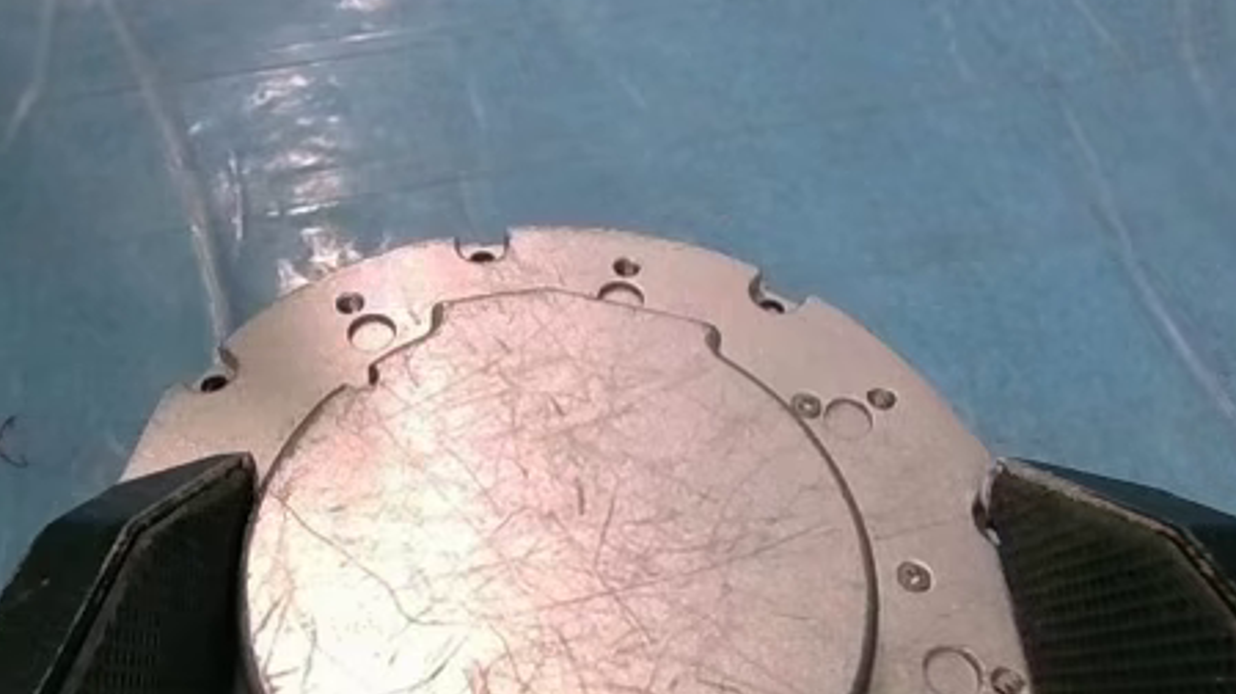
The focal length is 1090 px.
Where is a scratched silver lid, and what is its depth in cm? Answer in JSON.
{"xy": [551, 610], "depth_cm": 8.7}
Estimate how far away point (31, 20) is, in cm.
22.2
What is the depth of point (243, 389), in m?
0.11
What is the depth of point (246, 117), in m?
0.20
